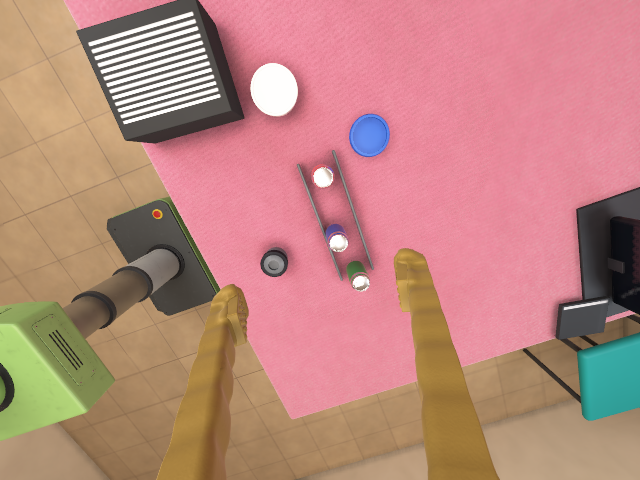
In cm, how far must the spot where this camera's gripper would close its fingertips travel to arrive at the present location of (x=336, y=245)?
52.6

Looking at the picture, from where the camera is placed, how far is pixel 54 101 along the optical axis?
4.351ft

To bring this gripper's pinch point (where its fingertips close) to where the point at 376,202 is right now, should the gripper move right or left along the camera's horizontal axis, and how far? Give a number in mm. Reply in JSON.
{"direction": "right", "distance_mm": 169}

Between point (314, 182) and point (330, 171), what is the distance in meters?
0.05

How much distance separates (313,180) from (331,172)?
4.9 centimetres

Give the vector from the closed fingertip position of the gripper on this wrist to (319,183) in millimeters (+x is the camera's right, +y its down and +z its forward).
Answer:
(-1, -168, 475)

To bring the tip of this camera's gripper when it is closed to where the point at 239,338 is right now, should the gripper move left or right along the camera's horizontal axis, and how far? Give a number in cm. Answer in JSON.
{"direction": "left", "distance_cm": 4.2}

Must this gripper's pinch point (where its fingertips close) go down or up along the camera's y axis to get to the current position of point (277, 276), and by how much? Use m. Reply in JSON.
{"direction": "down", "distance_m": 0.080}

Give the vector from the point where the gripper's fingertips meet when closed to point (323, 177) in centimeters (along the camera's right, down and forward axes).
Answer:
(0.9, -18.2, 47.0)

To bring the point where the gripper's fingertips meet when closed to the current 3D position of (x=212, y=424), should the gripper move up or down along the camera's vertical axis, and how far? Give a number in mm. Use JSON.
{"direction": "down", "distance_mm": 23}

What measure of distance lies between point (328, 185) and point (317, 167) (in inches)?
2.03

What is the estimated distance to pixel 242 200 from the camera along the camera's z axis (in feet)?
2.52

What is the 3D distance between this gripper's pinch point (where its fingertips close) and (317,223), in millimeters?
630

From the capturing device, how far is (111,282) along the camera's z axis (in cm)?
96.7

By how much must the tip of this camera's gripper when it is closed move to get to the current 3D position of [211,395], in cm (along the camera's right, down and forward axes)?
(-3.4, 2.0, -8.9)

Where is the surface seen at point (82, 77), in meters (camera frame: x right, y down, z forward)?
(-1.181, -0.808, 1.299)

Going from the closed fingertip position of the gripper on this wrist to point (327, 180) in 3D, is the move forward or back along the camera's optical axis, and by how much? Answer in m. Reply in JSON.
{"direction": "forward", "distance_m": 0.473}

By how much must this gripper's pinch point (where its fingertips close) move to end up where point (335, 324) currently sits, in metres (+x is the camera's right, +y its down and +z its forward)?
(0.054, 0.264, 0.733)

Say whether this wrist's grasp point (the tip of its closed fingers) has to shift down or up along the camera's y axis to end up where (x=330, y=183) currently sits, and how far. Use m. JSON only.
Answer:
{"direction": "up", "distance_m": 0.168}

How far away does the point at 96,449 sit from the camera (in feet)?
6.68
